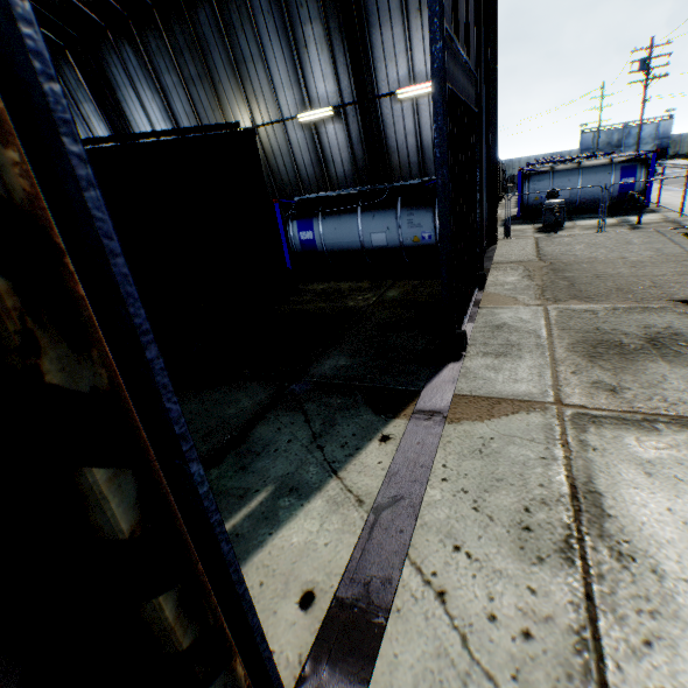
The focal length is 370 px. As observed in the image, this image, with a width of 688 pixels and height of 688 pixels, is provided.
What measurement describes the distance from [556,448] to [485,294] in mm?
6121

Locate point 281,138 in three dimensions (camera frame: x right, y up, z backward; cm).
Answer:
(-274, 913, -1639)

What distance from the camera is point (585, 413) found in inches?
195

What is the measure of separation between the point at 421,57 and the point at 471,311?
10144 millimetres

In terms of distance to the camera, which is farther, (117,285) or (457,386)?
(457,386)

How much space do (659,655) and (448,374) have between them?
4081 mm

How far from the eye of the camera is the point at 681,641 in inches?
103

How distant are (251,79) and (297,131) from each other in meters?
2.65

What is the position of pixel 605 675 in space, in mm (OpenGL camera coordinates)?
(1771, -2237, -2534)

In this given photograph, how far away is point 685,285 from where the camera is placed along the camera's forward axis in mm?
8440

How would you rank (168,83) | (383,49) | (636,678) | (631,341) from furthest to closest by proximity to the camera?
(168,83) > (383,49) > (631,341) > (636,678)

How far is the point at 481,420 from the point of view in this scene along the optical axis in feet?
16.9

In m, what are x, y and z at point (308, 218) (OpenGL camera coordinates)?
(-1.36, 4.87, -14.41)

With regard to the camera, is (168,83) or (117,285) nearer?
(117,285)

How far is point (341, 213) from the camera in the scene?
1377cm

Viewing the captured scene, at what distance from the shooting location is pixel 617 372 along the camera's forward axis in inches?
224

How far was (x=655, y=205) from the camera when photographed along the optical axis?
2048 cm

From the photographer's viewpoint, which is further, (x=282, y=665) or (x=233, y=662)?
(x=282, y=665)

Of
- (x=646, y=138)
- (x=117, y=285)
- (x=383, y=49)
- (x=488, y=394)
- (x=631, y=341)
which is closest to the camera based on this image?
(x=117, y=285)

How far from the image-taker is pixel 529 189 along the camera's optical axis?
22.8 m

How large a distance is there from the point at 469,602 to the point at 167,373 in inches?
125

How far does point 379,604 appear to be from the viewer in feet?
10.3

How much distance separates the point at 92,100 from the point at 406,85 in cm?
1587
